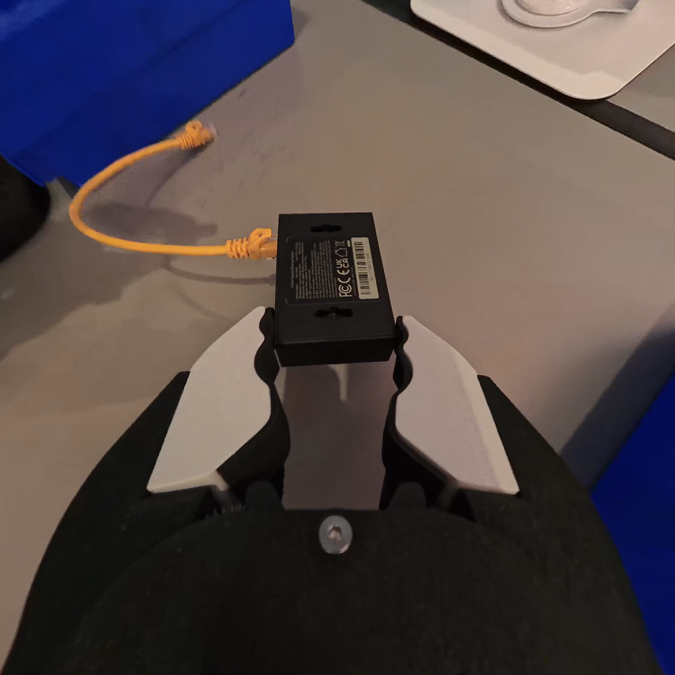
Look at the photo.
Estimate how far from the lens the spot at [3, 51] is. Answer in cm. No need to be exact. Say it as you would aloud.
eighteen centimetres
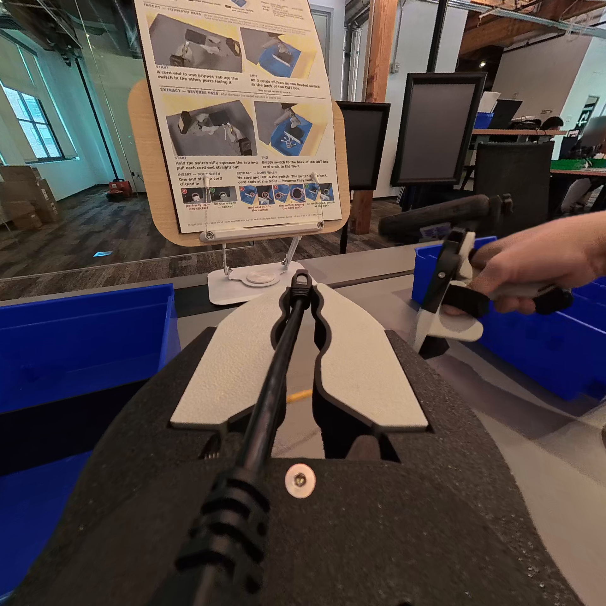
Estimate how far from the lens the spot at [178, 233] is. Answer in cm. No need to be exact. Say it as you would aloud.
forty centimetres
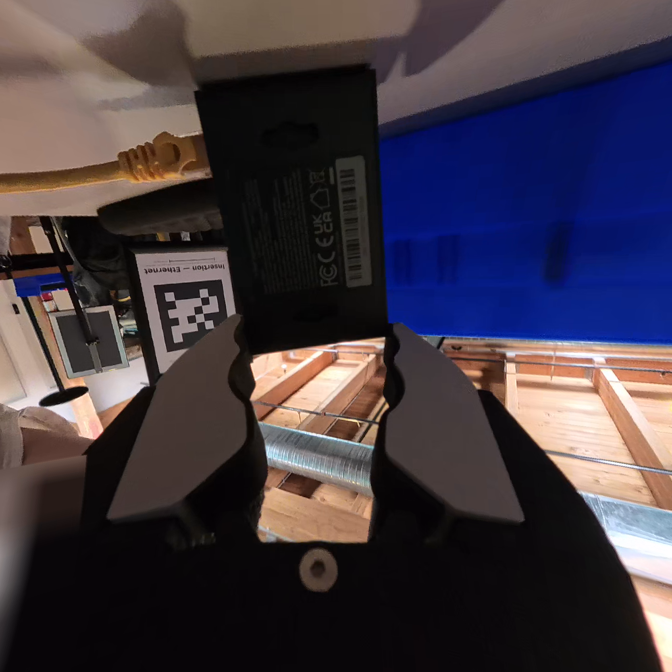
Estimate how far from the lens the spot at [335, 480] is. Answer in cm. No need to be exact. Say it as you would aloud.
two hundred eighty-four centimetres
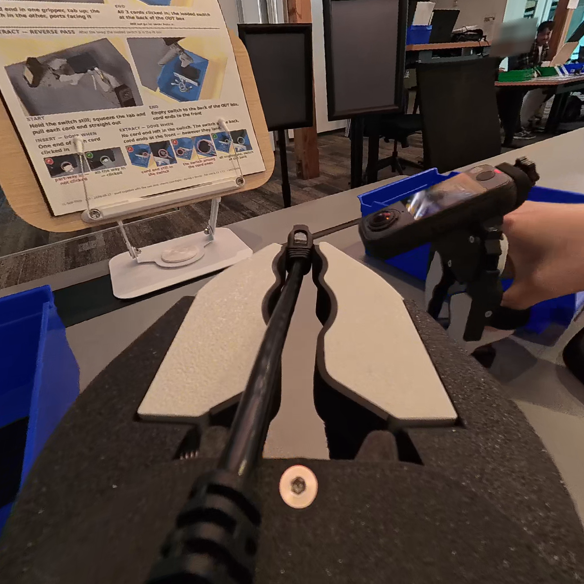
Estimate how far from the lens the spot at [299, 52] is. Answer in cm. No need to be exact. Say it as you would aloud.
ninety-nine centimetres
